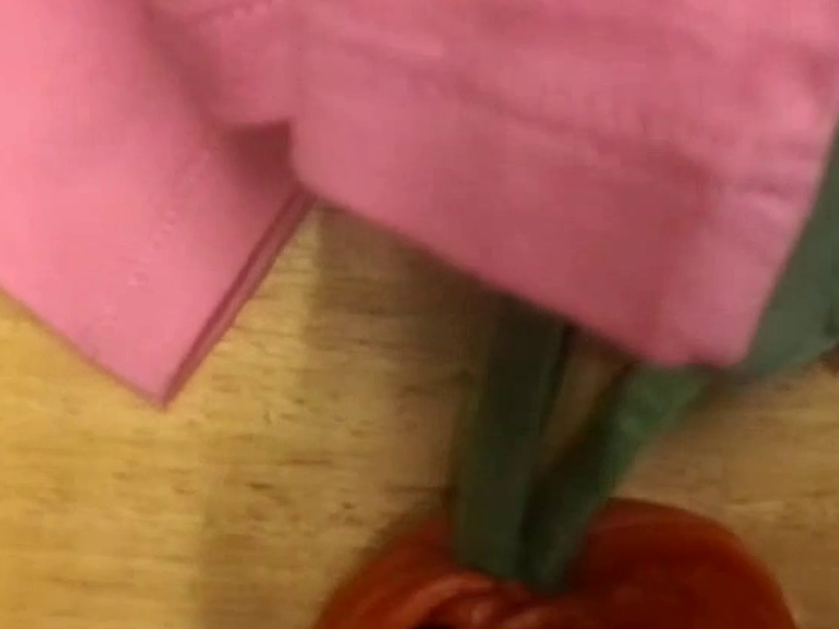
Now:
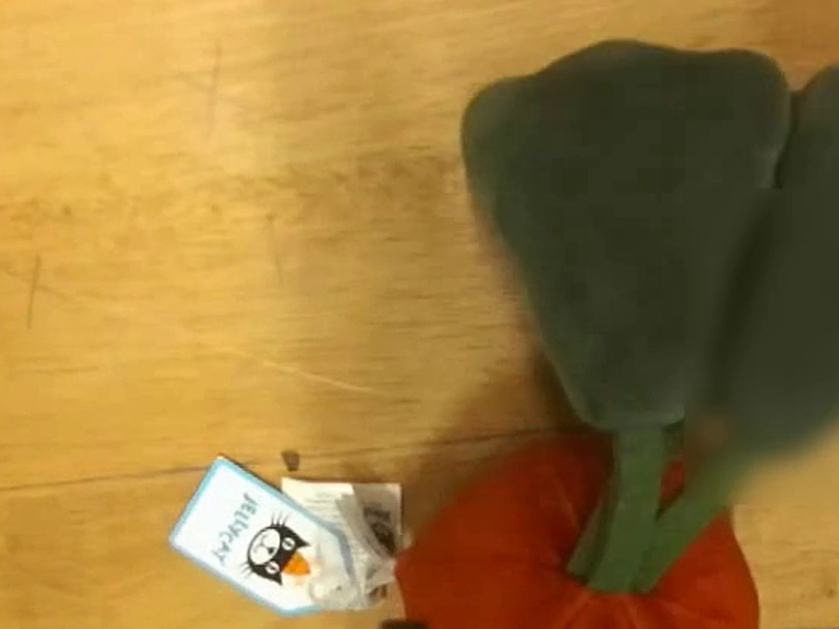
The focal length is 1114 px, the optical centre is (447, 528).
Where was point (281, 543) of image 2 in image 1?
out of view
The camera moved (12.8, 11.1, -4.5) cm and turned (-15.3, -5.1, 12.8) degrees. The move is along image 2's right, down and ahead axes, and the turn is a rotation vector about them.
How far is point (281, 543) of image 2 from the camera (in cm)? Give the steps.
In image 1: out of view, so can't triangulate
Estimated depth ≈ 30.6 cm
